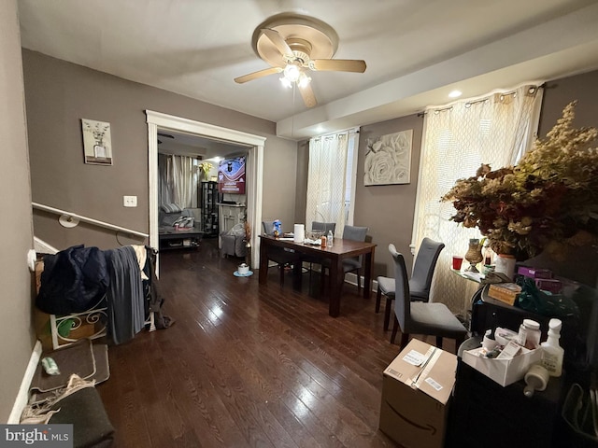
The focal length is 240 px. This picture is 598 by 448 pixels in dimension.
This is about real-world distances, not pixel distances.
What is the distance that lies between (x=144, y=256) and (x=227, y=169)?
4113mm

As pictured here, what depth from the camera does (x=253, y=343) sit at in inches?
83.0

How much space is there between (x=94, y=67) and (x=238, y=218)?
344cm

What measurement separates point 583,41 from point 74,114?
434cm

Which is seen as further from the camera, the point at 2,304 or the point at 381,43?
the point at 381,43

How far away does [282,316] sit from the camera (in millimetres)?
2592

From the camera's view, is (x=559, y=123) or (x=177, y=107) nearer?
(x=559, y=123)

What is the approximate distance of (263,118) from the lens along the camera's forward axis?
401 cm

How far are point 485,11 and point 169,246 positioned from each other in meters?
6.03

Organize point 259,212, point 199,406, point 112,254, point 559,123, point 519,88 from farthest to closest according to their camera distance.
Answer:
point 259,212 → point 519,88 → point 112,254 → point 199,406 → point 559,123

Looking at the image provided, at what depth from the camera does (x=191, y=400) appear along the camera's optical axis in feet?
4.90

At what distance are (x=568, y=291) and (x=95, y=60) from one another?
407cm

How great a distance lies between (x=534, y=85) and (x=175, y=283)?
4557 mm

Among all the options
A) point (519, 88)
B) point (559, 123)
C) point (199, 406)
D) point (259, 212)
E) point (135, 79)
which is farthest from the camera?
point (259, 212)

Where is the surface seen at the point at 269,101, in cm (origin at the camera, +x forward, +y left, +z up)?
(332, 41, 170)

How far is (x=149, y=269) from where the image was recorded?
7.06 feet

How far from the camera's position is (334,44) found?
2.02m

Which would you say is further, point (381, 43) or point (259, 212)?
point (259, 212)

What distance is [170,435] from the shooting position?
127cm

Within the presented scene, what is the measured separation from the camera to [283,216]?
454 centimetres

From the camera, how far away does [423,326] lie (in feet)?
5.53

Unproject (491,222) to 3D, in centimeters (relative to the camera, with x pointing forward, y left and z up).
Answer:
(122, -98, 1)

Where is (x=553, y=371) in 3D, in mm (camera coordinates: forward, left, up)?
(896, -949, -548)
